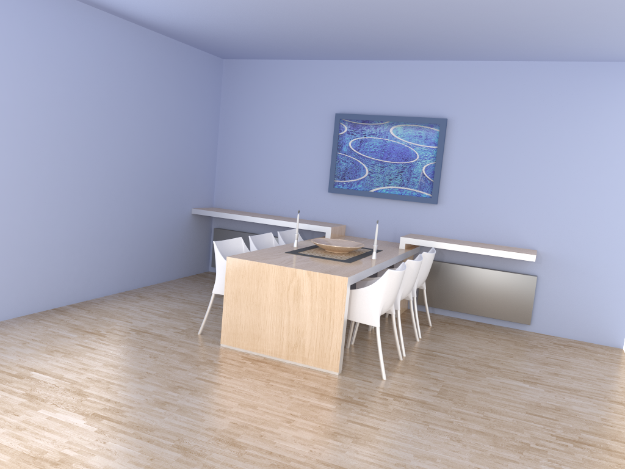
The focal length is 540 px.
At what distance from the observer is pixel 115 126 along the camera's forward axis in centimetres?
524

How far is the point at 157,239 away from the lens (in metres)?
6.05

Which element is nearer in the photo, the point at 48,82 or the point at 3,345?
the point at 3,345

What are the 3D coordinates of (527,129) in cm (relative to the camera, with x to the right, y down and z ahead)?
(215, -105, 542)

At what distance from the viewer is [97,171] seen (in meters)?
5.12

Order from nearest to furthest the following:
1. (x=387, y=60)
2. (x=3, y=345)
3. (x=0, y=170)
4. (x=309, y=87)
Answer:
(x=3, y=345) < (x=0, y=170) < (x=387, y=60) < (x=309, y=87)

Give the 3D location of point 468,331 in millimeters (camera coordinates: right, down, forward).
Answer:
(1536, 959, 5330)

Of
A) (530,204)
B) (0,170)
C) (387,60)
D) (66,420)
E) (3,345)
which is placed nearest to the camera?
(66,420)

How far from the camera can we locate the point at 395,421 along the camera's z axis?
3.24m

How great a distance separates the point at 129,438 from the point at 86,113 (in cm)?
321

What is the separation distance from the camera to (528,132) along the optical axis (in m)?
5.42

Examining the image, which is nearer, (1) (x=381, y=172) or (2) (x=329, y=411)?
(2) (x=329, y=411)

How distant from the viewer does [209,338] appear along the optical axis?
174 inches

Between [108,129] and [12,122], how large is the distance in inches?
39.7

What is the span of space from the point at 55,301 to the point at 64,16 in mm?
2472

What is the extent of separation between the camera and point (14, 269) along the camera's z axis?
14.6 feet

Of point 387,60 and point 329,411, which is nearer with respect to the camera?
point 329,411

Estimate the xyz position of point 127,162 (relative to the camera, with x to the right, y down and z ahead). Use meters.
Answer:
(-1.87, -0.72, 5.46)

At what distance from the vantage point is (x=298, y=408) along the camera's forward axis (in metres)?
3.30

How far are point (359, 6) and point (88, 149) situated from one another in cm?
274

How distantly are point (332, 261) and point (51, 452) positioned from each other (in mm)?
2441

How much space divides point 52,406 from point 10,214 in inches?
77.6

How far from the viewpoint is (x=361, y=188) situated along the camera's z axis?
6091 millimetres
